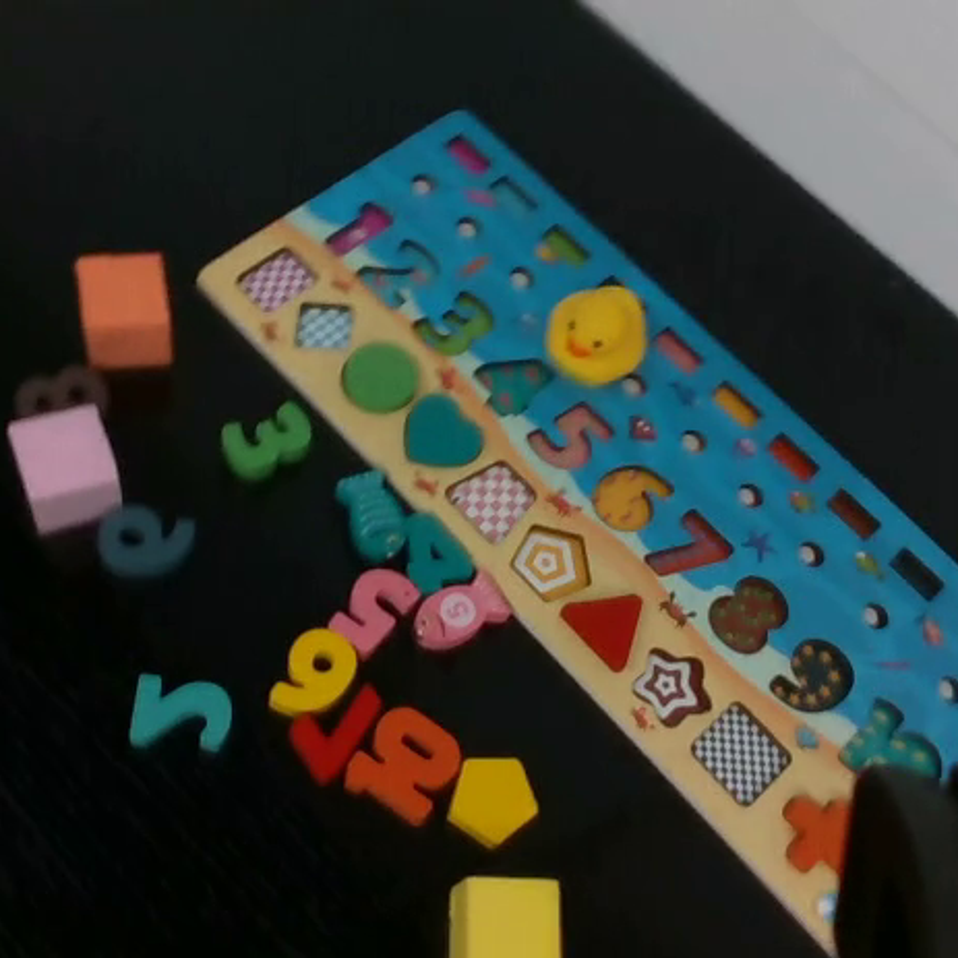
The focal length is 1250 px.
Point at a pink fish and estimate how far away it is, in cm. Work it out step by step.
Pixel: (454, 611)
Endpoints: (445, 588), (470, 638)
Apparent span = sqrt((470 - 445)^2 + (638 - 588)^2) = 56 px
Physical span ≈ 2.5 cm
Distance from the camera = focal length * physical span / apparent span = 1250 * 2.5 / 56 = 55.8 cm
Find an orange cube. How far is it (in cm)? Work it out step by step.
Pixel: (123, 288)
Endpoints: (118, 256), (132, 369)
Apparent span = sqrt((132 - 118)^2 + (369 - 256)^2) = 114 px
Physical span ≈ 5.1 cm
Distance from the camera = focal length * physical span / apparent span = 1250 * 5.1 / 114 = 55.9 cm
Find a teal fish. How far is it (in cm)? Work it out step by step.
Pixel: (375, 516)
Endpoints: (358, 475), (388, 557)
Apparent span = sqrt((388 - 358)^2 + (557 - 475)^2) = 87 px
Physical span ≈ 4.1 cm
Distance from the camera = focal length * physical span / apparent span = 1250 * 4.1 / 87 = 58.9 cm
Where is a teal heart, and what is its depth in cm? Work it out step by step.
Pixel: (445, 439)
Endpoints: (406, 430), (481, 430)
Apparent span = 481 - 406 = 75 px
Physical span ≈ 3.6 cm
Distance from the camera = focal length * physical span / apparent span = 1250 * 3.6 / 75 = 60.0 cm
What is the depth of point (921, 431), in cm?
66.0
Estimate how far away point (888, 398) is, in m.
0.66
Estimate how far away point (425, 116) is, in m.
0.69
